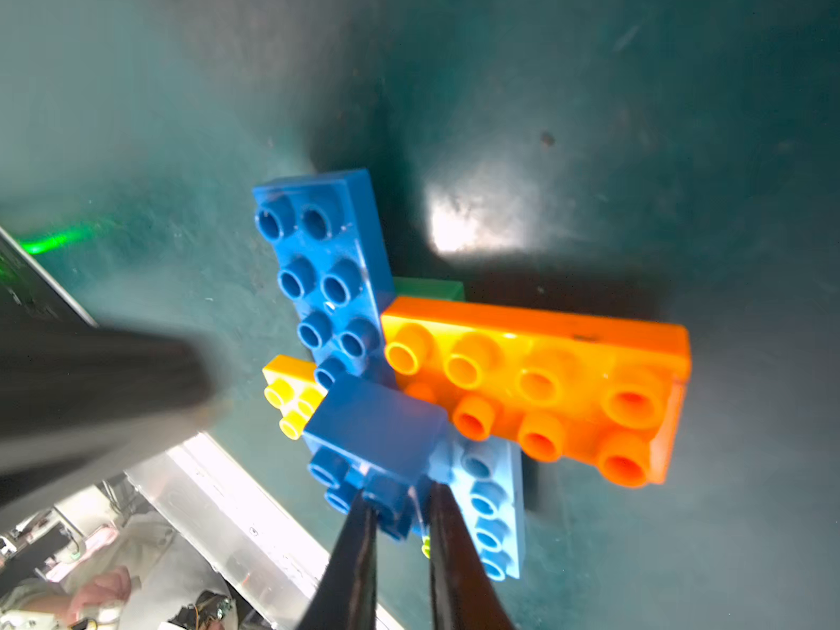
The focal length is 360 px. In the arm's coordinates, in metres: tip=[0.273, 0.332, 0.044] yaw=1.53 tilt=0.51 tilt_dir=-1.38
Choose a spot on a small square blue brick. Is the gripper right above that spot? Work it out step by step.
Small square blue brick: at (375, 427)
Where the gripper would land: (448, 399)
Error right in the picture: about -0.005 m
Error up in the picture: about 0.025 m (measured in the arm's xy plane; from this camera angle, the point appears below the landing spot)
Picture right, in the arm's axes = (cos(yaw), sin(yaw)) = (cos(1.53), sin(1.53)) = (0.041, 0.999)
Picture up, in the arm's axes = (-sin(yaw), cos(yaw)) = (-0.999, 0.041)
Move = error right * picture right + error up * picture up = -0.005 * (0.041, 0.999) + 0.025 * (-0.999, 0.041) = (-0.025, -0.004) m
New position = tip + move = (0.273, 0.332) + (-0.025, -0.004) = (0.248, 0.328) m
Length of the move = sqrt((-0.025)^2 + (-0.004)^2) = 0.025 m
Lined up (within 0.02 m)? 0.025 >= 0.02, so no
